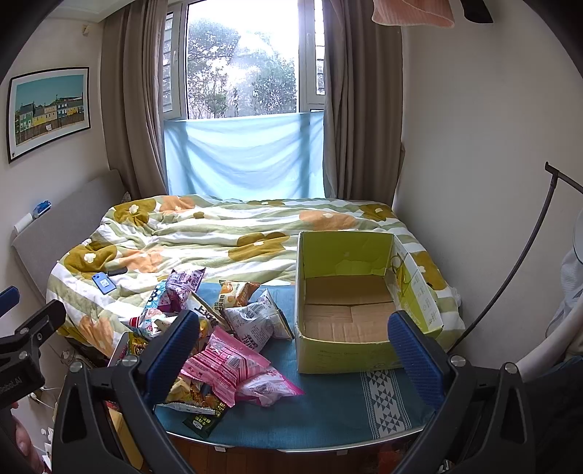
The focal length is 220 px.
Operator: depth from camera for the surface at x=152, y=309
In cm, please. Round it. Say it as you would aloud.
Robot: thirty-nine centimetres
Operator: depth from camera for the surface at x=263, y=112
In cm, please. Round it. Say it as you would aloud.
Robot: one hundred thirty-four centimetres
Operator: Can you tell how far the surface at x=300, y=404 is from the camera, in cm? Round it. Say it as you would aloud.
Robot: thirty centimetres
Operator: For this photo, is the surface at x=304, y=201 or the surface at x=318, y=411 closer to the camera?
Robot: the surface at x=318, y=411
